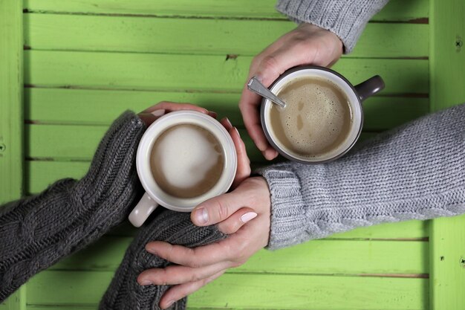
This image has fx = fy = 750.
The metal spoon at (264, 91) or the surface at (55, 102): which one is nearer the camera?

the metal spoon at (264, 91)

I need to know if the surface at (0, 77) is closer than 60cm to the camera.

no

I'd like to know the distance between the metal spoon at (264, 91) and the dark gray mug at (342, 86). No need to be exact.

8cm

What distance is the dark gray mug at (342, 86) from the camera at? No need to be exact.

75cm

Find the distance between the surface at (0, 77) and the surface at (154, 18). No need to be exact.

18cm

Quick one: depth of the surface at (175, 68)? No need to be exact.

86cm

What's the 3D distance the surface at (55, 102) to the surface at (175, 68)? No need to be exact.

14cm

